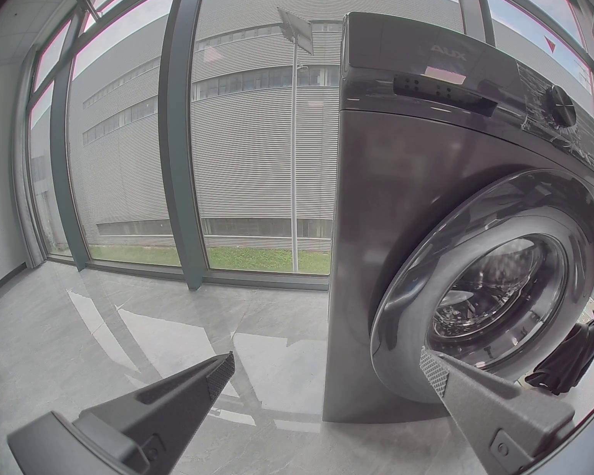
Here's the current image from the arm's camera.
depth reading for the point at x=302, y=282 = 108.7 centimetres
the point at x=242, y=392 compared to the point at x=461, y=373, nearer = the point at x=461, y=373
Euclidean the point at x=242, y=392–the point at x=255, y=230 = 77.5 centimetres
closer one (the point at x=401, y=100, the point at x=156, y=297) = the point at x=401, y=100
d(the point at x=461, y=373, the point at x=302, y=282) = 105.3 centimetres
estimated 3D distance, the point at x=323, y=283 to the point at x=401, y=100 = 98.3 centimetres
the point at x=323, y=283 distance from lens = 106.2 centimetres
